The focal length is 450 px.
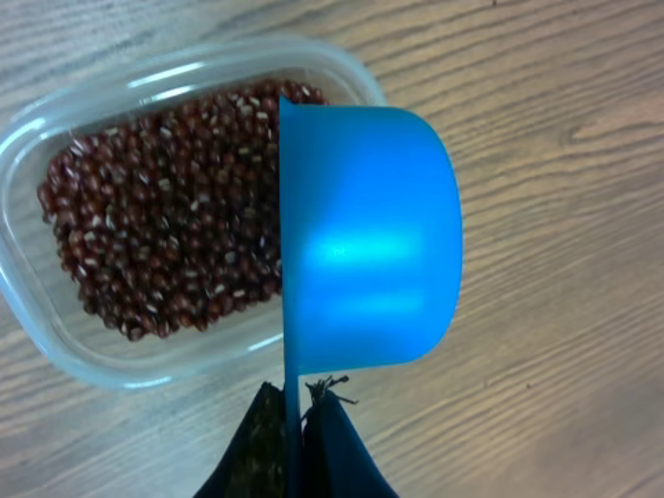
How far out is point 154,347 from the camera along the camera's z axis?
0.189 m

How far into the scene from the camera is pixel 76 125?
5.92 inches

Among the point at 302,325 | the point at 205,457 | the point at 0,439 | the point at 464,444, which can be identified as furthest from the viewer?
the point at 464,444

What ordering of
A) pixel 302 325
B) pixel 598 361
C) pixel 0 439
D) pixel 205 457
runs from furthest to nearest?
pixel 598 361 > pixel 205 457 > pixel 0 439 > pixel 302 325

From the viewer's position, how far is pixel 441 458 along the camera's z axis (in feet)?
1.164

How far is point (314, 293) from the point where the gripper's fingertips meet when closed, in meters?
0.025

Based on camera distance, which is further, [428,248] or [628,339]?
[628,339]

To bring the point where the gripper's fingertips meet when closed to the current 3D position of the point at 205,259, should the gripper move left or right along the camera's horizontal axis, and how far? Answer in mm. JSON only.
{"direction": "left", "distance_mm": 49}

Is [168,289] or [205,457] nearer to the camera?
[168,289]

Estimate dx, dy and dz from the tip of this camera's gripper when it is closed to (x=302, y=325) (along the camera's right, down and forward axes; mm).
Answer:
(-2, -17, 9)

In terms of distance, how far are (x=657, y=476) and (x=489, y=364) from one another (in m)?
0.284

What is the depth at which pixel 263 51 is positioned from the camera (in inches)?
6.18

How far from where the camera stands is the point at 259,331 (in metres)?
0.197

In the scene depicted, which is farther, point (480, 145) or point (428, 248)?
point (480, 145)

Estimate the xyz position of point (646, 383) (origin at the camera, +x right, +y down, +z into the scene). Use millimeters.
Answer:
(286, 123, 421)

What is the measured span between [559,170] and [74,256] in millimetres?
303

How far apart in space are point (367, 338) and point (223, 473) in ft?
0.187

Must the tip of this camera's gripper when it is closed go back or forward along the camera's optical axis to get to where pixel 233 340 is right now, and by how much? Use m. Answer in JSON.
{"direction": "forward", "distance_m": 0.098}

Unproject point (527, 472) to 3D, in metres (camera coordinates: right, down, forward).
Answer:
(0.169, 0.194, 0.396)

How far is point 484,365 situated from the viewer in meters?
0.343

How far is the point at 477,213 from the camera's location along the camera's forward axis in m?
0.302

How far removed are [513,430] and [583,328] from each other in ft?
0.330

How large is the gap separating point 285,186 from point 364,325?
38mm

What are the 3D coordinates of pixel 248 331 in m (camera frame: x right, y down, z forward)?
(-0.037, 0.036, 0.196)

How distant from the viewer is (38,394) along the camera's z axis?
0.233m

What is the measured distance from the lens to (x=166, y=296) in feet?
0.615

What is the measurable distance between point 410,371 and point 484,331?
64mm
